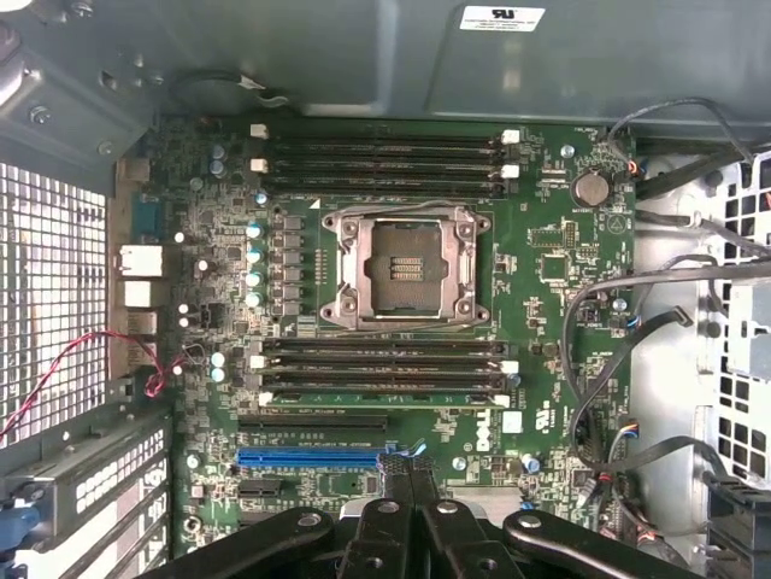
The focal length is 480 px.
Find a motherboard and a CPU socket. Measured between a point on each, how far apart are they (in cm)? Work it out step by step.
Motherboard: pixel (374, 276), depth: about 29.1 cm
CPU socket: pixel (405, 258), depth: about 29.2 cm
Difference in the image plane: about 2.2 cm
Depth difference = 29.2 - 29.1 = 0.1 cm
Distance = sqrt(difference in the image plane^2 + depth difference^2) = sqrt(2.2^2 + 0.1^2) = 2.2 cm
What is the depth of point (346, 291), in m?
0.290
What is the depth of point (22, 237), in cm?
19.2
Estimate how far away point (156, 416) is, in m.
0.276
